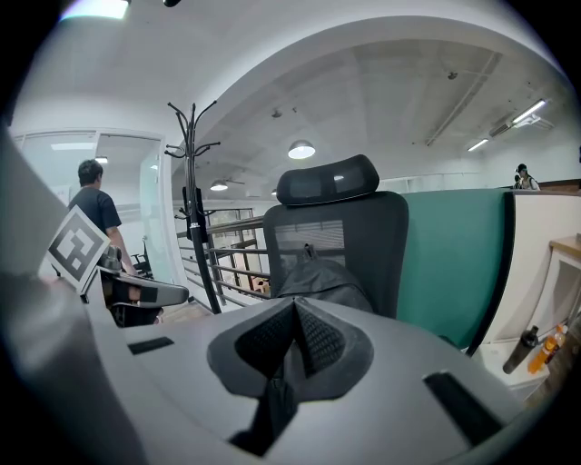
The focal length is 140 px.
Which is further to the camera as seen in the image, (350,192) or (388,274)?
(350,192)

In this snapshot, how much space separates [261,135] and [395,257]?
378.1 cm

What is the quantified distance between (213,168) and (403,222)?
5.074 meters

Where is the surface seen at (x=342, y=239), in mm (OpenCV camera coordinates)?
(157, 28, 433)

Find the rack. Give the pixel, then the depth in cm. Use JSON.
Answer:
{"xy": [195, 236], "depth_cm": 60.4}

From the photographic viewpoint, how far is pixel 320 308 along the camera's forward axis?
3.36 inches

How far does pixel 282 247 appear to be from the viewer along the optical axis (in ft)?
1.651

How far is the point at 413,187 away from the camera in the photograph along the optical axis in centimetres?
412.4

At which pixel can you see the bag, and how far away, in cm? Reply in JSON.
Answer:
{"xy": [322, 276], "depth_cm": 32.9}

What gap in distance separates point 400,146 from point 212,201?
7052mm

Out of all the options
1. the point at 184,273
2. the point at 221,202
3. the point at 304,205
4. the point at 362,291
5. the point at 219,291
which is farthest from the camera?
the point at 221,202

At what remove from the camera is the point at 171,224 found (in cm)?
141.3

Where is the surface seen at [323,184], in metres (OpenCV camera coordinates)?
(0.103, -0.163, 0.468)

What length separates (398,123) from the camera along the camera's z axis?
2665 millimetres

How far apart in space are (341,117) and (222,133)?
2.848m

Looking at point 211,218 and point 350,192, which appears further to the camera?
point 211,218

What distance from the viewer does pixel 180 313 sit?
1276 mm

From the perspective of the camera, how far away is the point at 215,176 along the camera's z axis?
4.150 m

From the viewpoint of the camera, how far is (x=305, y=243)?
47.8 centimetres
